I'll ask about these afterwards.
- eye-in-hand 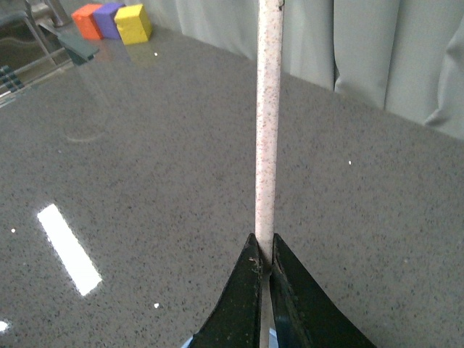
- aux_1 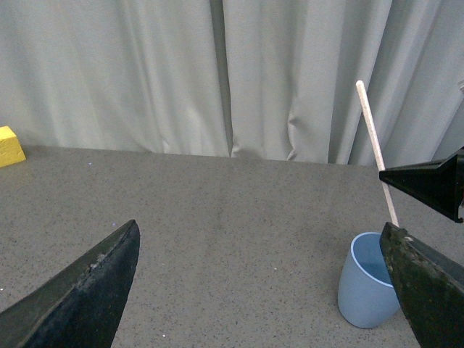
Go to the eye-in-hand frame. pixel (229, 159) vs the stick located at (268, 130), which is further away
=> Farther: pixel (229, 159)
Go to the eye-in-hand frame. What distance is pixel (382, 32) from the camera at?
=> It's 34.2 cm away.
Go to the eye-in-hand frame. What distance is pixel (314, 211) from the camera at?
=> Somewhere near 32.5 cm.
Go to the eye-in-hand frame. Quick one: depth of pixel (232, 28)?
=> Somewhere near 54.8 cm.
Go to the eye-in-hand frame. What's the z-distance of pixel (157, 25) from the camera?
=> 73.4 cm, roughly.
